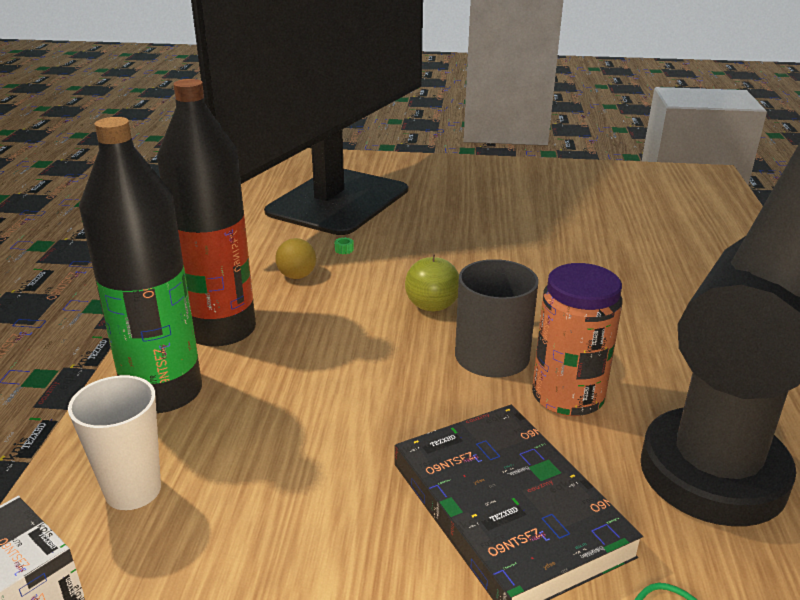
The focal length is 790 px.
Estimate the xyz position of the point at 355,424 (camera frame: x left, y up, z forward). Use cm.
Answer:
(4.8, -13.3, 84.2)

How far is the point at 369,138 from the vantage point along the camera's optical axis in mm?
3678

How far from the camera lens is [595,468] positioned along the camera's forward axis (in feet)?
2.580

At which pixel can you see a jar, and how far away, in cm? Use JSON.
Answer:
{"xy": [576, 338], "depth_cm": 79.6}

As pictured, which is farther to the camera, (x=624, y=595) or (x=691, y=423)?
(x=691, y=423)

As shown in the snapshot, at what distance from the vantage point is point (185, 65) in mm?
4747

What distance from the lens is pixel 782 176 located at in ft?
2.003

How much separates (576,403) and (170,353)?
0.432 metres

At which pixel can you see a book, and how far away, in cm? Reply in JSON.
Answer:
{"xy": [515, 506], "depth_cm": 70.5}

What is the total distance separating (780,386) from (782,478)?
139 mm

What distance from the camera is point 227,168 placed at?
866mm

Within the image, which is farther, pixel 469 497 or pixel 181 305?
pixel 181 305

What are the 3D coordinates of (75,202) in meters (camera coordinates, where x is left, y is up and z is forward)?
(1.256, 0.377, 3.049)

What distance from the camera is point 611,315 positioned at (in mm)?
789

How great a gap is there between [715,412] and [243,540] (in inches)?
17.17

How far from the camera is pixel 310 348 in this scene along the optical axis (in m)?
0.962

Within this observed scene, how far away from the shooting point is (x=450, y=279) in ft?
3.284

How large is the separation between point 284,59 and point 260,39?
0.061 meters

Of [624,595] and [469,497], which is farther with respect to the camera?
[469,497]
